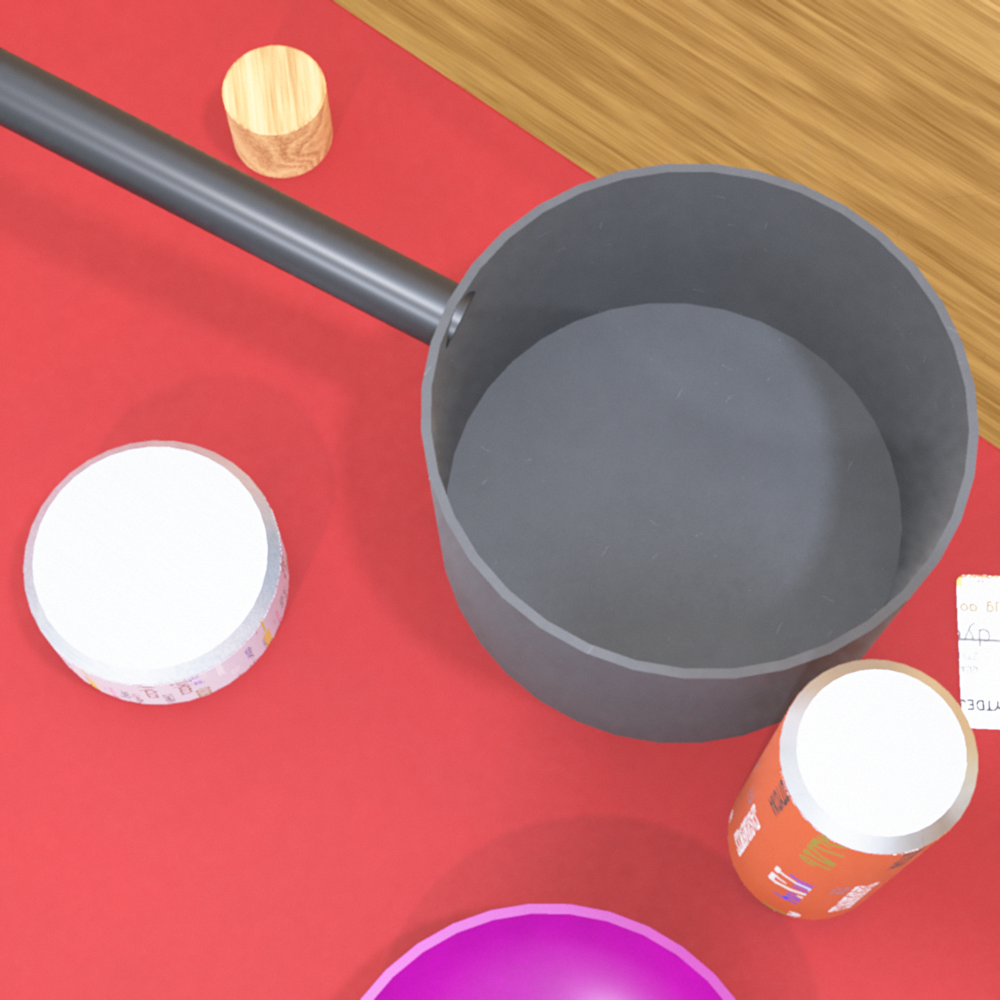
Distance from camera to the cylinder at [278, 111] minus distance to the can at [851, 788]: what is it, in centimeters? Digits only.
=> 18.6
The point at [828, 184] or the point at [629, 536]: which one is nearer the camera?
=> point at [629, 536]
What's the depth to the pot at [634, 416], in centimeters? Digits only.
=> 68.9
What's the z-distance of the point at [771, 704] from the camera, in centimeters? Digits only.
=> 61.3
